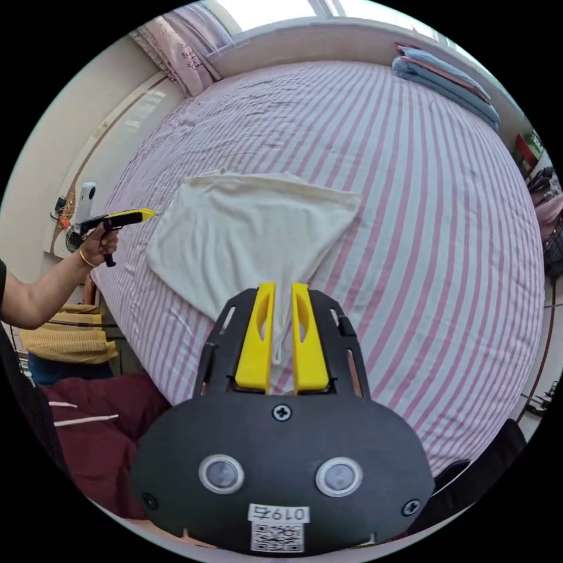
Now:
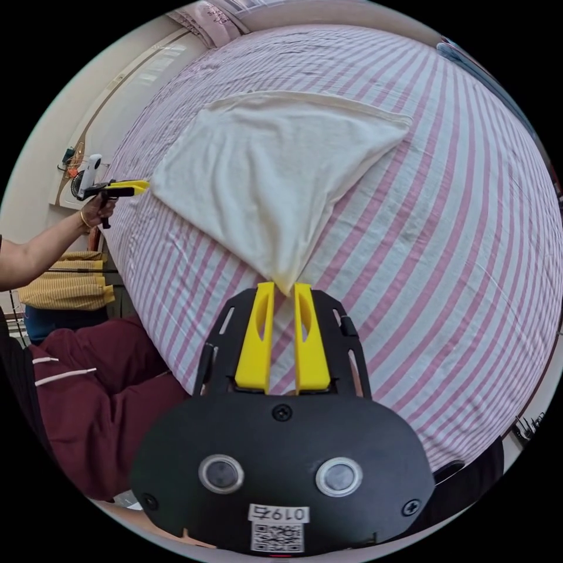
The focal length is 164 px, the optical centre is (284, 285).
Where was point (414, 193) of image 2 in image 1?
[362, 270]
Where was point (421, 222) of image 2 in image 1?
[369, 294]
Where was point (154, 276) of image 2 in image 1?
[161, 343]
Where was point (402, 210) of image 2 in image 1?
[352, 289]
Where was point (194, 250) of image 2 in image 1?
[196, 326]
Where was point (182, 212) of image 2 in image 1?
[180, 292]
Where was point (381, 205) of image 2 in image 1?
[335, 287]
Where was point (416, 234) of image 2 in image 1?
[365, 305]
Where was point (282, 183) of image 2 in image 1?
[259, 275]
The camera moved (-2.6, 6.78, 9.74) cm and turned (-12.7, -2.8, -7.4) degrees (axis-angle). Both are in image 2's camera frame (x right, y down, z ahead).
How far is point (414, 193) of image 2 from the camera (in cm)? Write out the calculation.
Match in image 1: (362, 270)
Lens distortion: too large to triangulate
Depth ≈ 17.7 cm
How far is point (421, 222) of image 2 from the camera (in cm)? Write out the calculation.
Match in image 1: (369, 294)
Lens distortion: too large to triangulate
Depth ≈ 17.8 cm
